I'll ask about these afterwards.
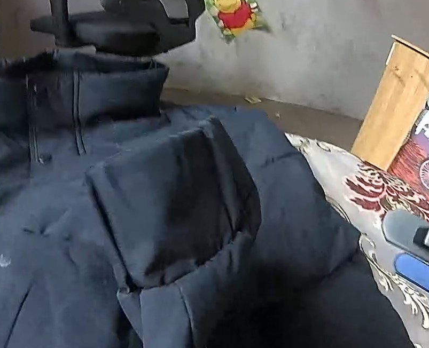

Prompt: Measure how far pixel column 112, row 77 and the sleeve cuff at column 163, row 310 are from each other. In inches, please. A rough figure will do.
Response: About 12 inches

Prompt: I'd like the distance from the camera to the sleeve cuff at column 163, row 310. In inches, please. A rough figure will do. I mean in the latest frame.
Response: About 3 inches

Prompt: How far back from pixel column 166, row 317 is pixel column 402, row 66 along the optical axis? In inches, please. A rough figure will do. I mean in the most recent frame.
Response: About 44 inches

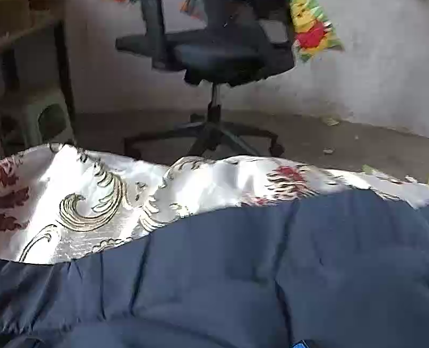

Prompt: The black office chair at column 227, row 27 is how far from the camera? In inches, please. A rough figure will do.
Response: About 31 inches

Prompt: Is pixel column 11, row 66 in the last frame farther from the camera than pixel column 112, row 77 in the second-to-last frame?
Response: Yes

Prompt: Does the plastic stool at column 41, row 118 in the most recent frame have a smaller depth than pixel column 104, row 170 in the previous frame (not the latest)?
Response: No

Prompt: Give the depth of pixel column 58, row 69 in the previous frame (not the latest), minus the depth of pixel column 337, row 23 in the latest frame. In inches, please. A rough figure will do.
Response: -50 inches

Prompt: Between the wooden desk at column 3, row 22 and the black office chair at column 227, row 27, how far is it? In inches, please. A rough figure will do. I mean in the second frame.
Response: About 25 inches

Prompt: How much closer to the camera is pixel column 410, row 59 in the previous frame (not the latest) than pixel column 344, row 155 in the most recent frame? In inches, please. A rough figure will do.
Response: 15 inches

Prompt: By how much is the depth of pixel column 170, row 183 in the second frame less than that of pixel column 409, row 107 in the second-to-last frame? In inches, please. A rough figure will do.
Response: 31 inches

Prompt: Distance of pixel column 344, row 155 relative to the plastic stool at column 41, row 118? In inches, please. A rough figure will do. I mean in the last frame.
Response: About 53 inches

